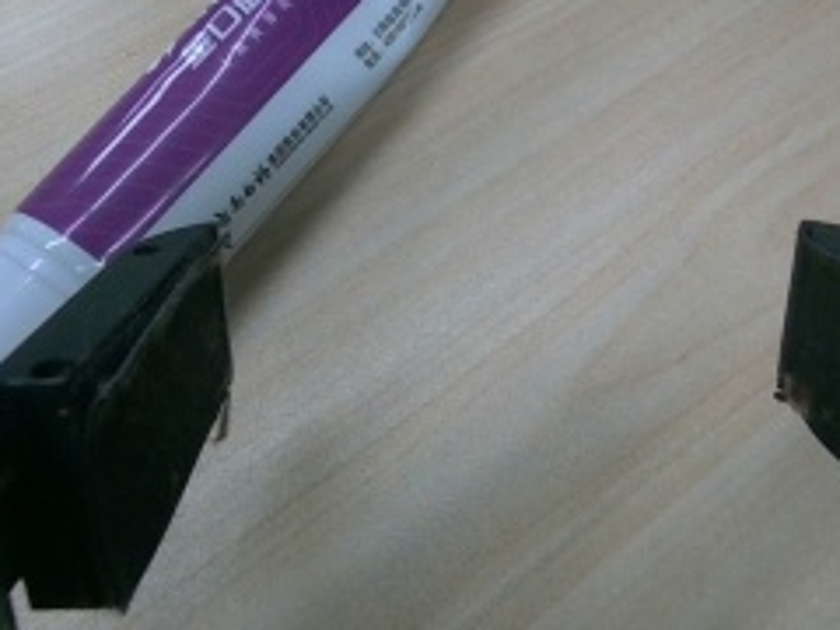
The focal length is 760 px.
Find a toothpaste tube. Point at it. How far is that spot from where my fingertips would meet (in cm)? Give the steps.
Where the fingertips would meet: at (512, 260), depth ≈ 11.4 cm
Toothpaste tube: at (215, 134), depth ≈ 12.5 cm
Forward = object depth - fingertip depth = 12.5 - 11.4 = 1.1 cm
Right of the fingertips ≈ -4.8 cm
Down from the fingertips ≈ -2.0 cm
Straight-line distance = √(forward² + right² + down²) = √(1.1² + (-4.8)² + (-2.0)²) = 5.3 cm
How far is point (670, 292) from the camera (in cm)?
13.9
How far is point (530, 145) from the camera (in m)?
0.156
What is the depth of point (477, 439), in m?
0.124
